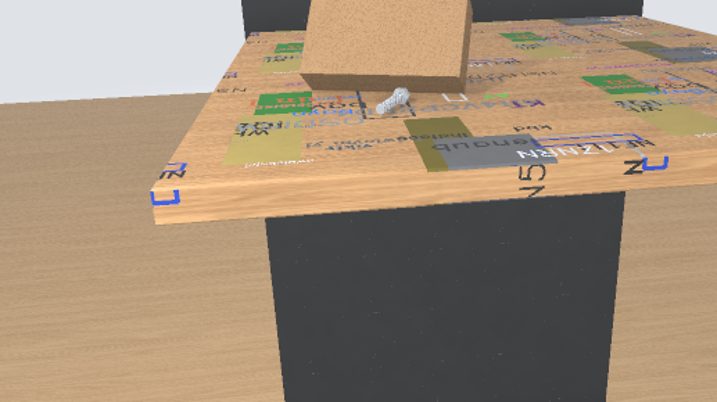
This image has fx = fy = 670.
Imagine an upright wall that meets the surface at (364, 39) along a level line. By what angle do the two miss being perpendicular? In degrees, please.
around 53 deg
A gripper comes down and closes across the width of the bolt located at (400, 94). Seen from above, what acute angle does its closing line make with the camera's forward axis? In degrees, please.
around 66 deg
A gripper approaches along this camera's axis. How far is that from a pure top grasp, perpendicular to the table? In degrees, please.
around 68 deg
